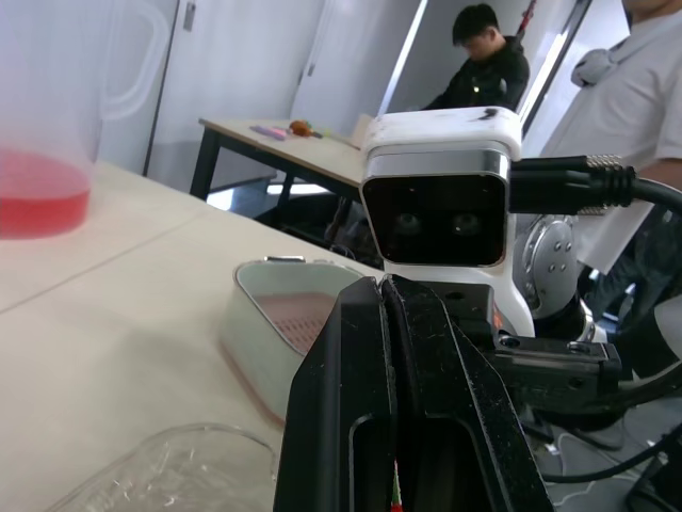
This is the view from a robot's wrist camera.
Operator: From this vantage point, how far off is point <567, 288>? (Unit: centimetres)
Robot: 21.9 centimetres
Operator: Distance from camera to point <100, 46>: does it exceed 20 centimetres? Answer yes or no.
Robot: yes
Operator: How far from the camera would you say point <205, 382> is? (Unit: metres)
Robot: 0.325 metres
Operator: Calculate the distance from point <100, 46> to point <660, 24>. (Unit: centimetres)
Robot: 112.7 centimetres
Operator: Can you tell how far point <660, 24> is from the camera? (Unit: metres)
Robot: 0.928 metres
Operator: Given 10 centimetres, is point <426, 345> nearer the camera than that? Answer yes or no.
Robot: yes
